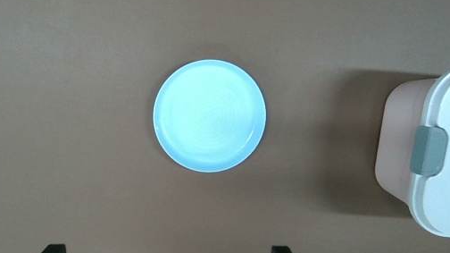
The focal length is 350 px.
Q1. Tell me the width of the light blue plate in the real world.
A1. My estimate is 7.3 inches.

